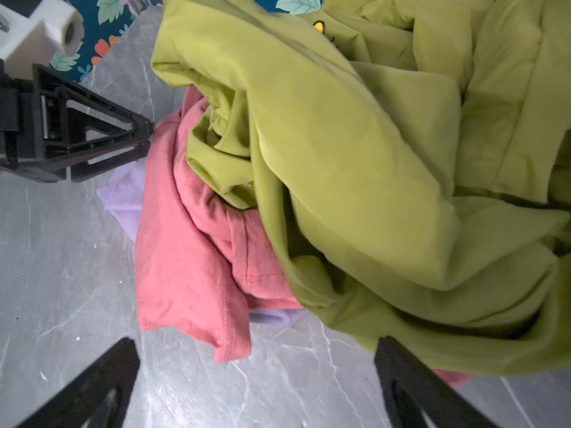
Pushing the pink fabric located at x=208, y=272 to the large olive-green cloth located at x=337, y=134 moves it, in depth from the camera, closer
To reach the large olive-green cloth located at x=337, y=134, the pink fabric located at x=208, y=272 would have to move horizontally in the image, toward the right.
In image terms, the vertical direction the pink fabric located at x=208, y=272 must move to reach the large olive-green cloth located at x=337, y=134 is up.
